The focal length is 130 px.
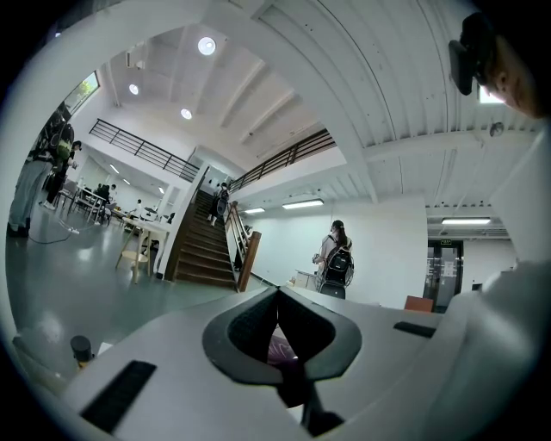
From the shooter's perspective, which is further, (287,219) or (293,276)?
(287,219)

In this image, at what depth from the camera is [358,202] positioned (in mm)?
2573

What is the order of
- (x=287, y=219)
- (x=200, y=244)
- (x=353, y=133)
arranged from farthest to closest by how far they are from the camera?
(x=287, y=219) → (x=200, y=244) → (x=353, y=133)

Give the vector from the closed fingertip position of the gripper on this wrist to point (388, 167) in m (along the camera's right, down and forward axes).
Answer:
(1.807, -0.929, 1.488)

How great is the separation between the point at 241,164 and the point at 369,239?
22.145 feet

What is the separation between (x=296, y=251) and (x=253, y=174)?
10.191ft

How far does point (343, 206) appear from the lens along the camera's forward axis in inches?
111.34

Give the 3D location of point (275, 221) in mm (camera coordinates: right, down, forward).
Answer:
(7, -18, 4415)

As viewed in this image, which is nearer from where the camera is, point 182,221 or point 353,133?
point 353,133

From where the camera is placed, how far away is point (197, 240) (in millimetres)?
2869

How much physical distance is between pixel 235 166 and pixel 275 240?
497.7 cm

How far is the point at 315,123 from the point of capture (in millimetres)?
4299

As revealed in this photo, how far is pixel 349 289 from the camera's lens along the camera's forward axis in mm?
2105

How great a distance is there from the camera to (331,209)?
118.64 inches

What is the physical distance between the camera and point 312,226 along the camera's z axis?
328.1cm

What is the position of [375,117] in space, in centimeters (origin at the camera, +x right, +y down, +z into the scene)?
(115.8, -120.5, 102.6)

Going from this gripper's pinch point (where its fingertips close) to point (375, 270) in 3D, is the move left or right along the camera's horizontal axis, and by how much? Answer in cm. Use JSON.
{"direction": "right", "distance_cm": 179.3}

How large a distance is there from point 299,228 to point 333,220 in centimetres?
99.6

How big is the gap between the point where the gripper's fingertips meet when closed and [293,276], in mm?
3113

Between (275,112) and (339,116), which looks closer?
(339,116)

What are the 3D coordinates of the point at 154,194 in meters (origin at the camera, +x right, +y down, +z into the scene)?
(-5.794, -1.358, 4.895)

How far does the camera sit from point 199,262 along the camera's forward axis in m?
2.380

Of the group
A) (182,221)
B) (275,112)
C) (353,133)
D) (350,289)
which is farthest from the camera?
(275,112)

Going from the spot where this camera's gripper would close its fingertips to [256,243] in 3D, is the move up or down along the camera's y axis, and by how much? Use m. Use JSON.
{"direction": "down", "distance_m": 0.380}

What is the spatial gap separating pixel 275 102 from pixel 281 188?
418.4 centimetres

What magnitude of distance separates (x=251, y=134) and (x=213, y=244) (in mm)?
5228

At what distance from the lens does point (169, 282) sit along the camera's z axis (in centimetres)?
155.9
